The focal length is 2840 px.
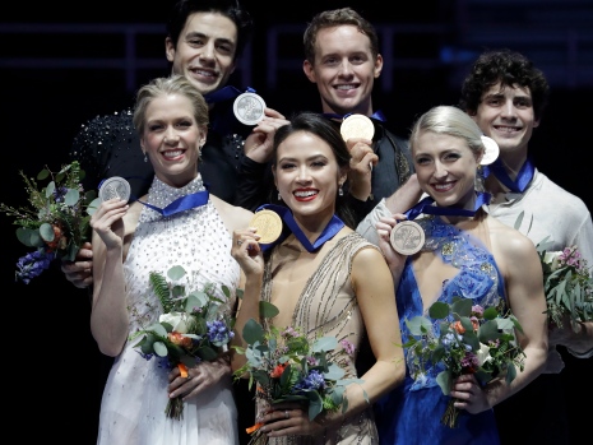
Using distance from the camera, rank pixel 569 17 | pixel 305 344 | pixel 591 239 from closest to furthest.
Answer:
pixel 305 344 → pixel 591 239 → pixel 569 17

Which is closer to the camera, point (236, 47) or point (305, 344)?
point (305, 344)

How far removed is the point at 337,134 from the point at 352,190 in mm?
419

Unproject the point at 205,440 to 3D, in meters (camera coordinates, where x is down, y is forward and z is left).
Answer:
(0.59, 7.71, 0.25)

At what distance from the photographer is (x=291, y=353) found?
718 cm

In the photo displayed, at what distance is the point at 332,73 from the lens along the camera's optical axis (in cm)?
896

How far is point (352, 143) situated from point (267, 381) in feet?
4.12

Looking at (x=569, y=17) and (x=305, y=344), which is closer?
(x=305, y=344)

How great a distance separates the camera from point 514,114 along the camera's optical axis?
348 inches

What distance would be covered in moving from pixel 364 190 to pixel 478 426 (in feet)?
3.22

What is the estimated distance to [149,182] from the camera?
28.7 feet

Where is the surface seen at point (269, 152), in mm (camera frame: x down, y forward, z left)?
(-210, 8508, 80)

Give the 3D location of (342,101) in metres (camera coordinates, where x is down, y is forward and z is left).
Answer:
(-0.38, 8.91, -0.14)

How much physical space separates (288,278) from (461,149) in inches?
23.1

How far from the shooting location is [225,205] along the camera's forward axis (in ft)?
26.9

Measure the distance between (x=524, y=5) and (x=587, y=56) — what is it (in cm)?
47

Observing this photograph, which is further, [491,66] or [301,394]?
[491,66]

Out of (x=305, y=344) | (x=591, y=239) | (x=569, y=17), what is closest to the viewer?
(x=305, y=344)

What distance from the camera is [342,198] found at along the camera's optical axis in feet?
27.6

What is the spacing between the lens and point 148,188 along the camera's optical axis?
8.74 metres

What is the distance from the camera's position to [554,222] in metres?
8.61

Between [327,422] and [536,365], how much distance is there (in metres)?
0.67

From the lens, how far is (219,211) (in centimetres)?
814
